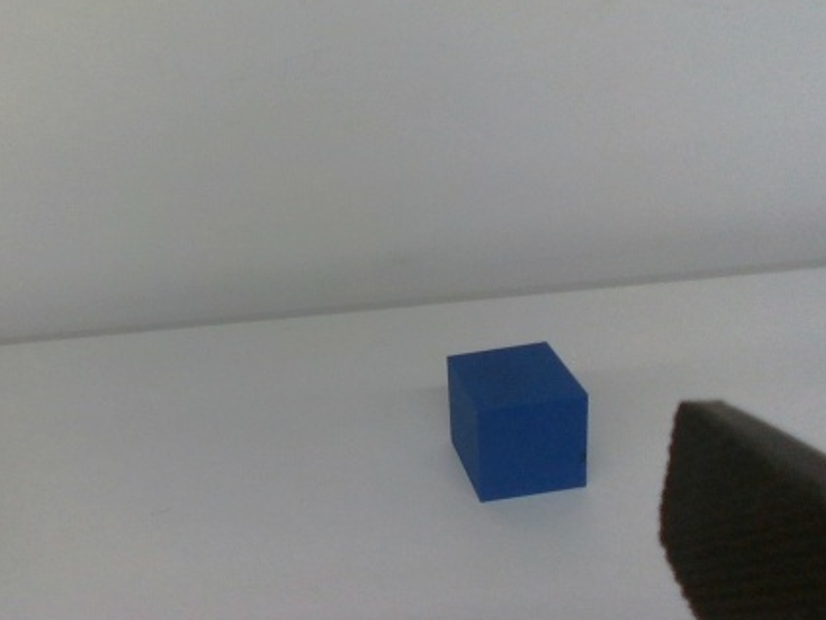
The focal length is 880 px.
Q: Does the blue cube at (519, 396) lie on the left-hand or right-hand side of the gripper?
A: right
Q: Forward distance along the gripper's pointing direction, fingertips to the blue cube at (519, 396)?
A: around 0.243 metres
